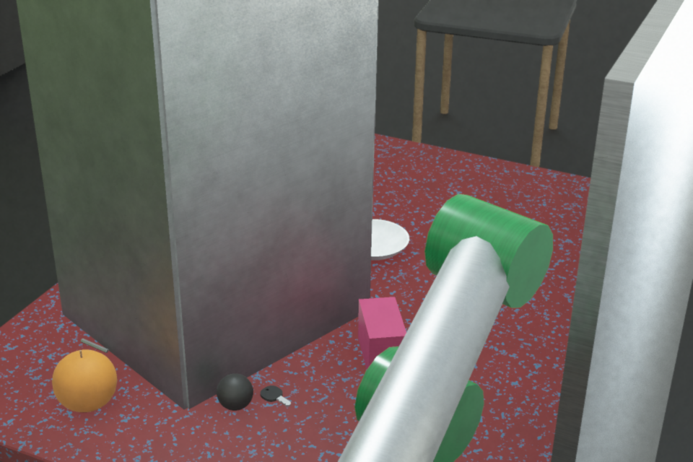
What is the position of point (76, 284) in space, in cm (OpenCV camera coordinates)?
(-35.2, 6.9, 140.7)

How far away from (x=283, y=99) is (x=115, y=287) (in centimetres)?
32.2

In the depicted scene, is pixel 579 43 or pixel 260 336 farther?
pixel 579 43

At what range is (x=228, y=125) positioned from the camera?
1.176 meters

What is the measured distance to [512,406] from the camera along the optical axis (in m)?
1.316

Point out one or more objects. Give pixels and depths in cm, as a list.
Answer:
- block [379, 327]: 135.2 cm
- key [273, 395]: 132.4 cm

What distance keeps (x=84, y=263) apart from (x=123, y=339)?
108 mm

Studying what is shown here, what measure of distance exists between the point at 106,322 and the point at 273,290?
0.740 feet

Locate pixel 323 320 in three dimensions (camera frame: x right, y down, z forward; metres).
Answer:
(-0.031, 0.118, 1.425)

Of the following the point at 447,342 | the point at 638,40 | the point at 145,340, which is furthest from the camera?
the point at 145,340

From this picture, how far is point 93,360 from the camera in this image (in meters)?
1.275

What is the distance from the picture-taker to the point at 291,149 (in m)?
1.260

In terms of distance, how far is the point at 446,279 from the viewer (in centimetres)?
96.4

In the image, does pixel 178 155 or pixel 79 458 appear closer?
pixel 178 155

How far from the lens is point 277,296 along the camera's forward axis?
52.82 inches

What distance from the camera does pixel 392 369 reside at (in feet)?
2.872

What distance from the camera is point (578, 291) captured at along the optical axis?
81.3 cm

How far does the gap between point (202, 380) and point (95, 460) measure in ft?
0.516
